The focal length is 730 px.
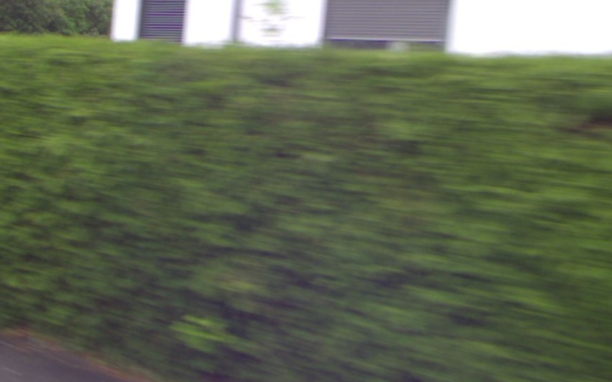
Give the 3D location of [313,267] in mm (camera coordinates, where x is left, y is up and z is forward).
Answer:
(-35, -366, 3677)

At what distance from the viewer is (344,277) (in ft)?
11.6

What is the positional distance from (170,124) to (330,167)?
1.03 meters

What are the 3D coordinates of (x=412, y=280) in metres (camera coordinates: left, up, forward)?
(-0.49, -0.40, 3.46)

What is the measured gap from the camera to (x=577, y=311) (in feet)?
9.94

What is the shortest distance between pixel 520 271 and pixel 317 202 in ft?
3.30

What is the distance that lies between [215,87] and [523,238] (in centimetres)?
177

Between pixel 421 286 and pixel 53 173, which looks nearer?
pixel 421 286

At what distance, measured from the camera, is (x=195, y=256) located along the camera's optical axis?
412 centimetres

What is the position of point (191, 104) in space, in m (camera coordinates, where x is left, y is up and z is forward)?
(0.64, 0.46, 4.02)

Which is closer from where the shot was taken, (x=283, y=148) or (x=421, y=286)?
(x=421, y=286)

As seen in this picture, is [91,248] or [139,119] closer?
[139,119]

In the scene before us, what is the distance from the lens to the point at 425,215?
11.1 feet

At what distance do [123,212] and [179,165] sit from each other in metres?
0.52

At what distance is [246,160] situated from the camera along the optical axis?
3.89 meters

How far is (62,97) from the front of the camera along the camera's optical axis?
14.8 feet

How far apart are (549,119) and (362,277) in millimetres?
1087

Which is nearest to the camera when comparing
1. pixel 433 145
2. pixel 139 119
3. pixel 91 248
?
pixel 433 145

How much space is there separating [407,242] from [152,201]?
1.51 metres

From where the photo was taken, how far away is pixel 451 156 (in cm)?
332

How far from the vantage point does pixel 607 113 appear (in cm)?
307

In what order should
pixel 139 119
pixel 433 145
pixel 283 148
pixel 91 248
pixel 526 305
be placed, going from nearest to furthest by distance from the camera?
pixel 526 305
pixel 433 145
pixel 283 148
pixel 139 119
pixel 91 248

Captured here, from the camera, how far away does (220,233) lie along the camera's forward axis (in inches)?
153
